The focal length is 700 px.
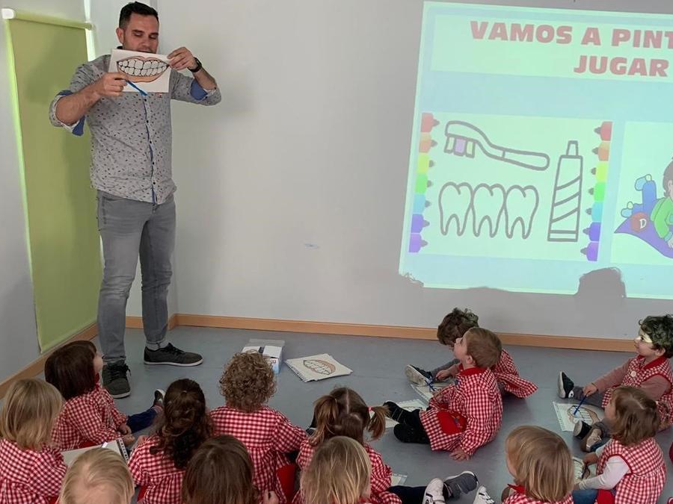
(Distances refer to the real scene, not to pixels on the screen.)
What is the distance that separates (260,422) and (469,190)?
6.99 feet

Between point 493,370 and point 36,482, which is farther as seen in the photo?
point 493,370

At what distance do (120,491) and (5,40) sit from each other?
221 centimetres

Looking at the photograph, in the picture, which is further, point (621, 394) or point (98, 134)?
point (98, 134)

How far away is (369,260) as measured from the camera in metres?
4.10

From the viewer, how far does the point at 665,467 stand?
8.95 ft

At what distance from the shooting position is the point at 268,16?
3821mm

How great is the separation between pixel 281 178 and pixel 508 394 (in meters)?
1.71

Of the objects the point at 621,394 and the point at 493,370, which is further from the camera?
the point at 493,370

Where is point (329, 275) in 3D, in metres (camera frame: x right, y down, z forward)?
(-0.04, 0.14, 4.14)

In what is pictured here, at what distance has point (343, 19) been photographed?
380 cm

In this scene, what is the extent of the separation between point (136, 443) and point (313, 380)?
41.2 inches

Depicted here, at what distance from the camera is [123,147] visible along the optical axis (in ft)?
10.4

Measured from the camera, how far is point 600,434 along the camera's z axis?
2877 millimetres

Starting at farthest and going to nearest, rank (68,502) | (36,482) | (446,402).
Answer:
(446,402)
(36,482)
(68,502)

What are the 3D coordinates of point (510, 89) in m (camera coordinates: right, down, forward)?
(0.95, -0.89, 3.84)

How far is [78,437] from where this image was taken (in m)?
2.57

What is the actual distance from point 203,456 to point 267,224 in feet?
7.72

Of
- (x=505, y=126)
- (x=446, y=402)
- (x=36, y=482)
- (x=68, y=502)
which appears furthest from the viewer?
(x=505, y=126)

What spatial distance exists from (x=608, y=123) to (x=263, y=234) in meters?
2.02

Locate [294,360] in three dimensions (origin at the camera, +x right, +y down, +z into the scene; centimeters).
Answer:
(-22, 57, 372)

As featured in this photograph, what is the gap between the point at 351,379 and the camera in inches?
139

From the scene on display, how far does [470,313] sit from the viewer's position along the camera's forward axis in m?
3.37
